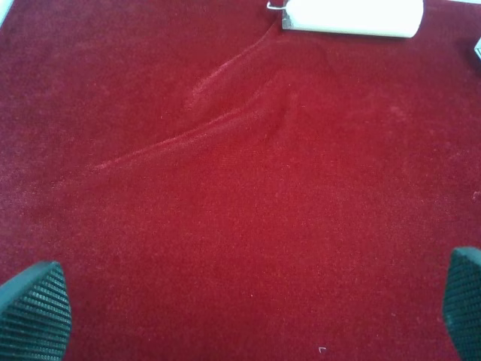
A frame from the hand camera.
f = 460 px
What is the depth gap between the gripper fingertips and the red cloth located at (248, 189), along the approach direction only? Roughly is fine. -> 11 inches
